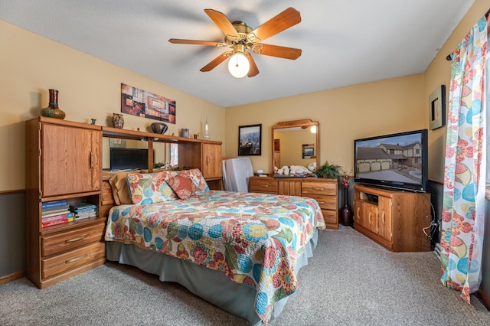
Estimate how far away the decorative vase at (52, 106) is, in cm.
200.4
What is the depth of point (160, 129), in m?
3.095
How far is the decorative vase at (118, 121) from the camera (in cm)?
260.2
